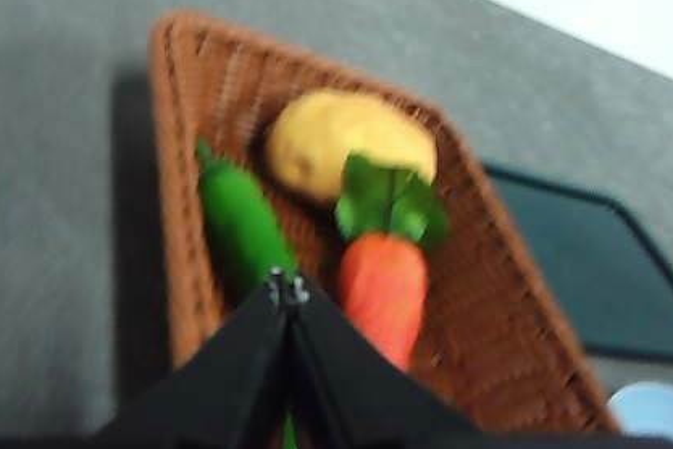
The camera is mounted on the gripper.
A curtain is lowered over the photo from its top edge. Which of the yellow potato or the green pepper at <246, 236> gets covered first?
The yellow potato

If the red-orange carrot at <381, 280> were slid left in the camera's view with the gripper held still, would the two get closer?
Yes

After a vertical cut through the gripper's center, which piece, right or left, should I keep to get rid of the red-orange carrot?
Left

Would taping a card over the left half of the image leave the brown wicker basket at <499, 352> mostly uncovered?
Yes

